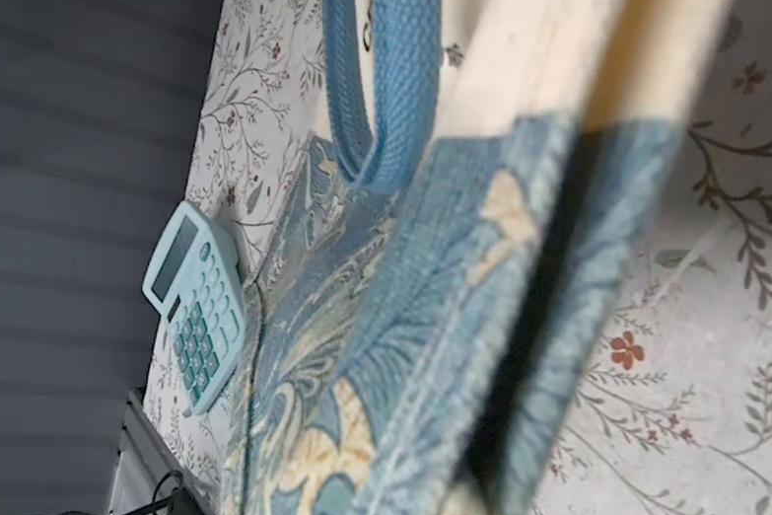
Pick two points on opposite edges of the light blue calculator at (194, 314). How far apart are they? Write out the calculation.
Real span: about 16.9 cm
Edges: (182, 203), (206, 409)
Span in the image = sqrt((206 - 182)^2 + (409 - 203)^2) = 207 px
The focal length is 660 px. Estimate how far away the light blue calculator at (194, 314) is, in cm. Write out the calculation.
Depth = focal length * real span / span in the image = 660 * 16.9 / 207 = 53.9 cm
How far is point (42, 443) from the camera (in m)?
0.754
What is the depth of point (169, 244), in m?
0.602
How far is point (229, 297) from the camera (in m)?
0.543
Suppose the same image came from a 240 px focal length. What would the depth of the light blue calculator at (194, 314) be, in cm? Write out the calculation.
Depth = focal length * real span / span in the image = 240 * 16.9 / 207 = 19.6 cm
